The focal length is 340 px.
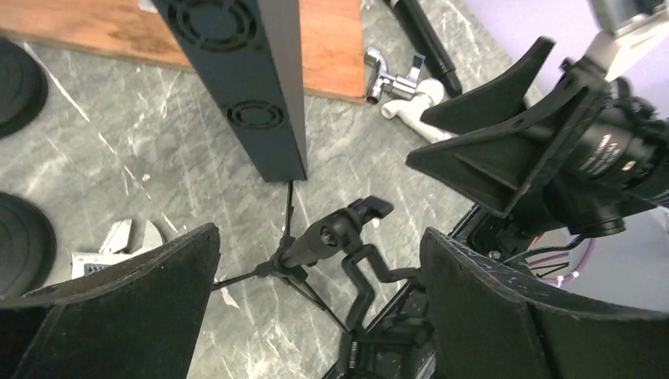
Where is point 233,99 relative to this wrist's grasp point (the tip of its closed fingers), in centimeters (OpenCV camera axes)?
(-5.5, -7.3, 5.6)

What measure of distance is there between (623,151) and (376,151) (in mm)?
247

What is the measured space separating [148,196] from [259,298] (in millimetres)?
143

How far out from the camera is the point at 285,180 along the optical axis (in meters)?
0.345

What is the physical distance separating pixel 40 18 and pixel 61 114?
10.0 centimetres

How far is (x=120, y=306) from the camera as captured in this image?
80 mm

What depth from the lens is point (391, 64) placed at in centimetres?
48.7

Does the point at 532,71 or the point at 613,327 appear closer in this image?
the point at 613,327

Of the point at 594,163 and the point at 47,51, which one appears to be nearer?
the point at 594,163

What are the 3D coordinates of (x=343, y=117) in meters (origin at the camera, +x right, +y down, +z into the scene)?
(0.013, -0.093, 0.428)

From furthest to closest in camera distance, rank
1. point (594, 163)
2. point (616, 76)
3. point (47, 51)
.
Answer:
point (47, 51)
point (594, 163)
point (616, 76)

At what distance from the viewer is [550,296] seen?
7.4 centimetres

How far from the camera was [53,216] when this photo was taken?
0.289 metres

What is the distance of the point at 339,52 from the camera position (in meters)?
0.444

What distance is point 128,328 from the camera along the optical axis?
8.3cm

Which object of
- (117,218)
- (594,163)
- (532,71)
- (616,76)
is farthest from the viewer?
(117,218)

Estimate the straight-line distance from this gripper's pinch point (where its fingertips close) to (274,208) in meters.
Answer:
0.218

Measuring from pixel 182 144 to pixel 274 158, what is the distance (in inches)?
4.69

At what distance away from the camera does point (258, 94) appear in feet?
0.665

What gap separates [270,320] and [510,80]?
30.6cm

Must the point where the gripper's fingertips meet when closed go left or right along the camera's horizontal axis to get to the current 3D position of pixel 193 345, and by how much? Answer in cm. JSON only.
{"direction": "left", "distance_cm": 4.5}

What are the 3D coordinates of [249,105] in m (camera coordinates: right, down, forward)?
(-0.052, -0.054, 0.213)

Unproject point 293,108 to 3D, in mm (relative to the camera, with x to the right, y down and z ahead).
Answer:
(-30, -62, 253)

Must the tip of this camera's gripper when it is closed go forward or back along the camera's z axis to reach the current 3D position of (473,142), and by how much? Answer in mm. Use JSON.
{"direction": "forward", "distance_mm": 84}

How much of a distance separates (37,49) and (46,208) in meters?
0.162

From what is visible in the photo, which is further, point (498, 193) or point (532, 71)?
point (532, 71)

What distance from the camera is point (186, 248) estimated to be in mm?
116
